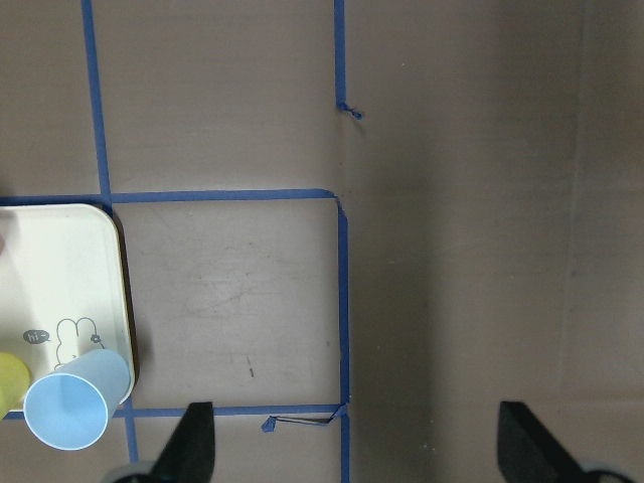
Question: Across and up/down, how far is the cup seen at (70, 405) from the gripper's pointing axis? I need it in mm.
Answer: Move the gripper 274 millimetres to the left and 143 millimetres down.

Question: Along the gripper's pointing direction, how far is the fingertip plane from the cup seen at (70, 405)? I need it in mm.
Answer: That'd be 299 millimetres.

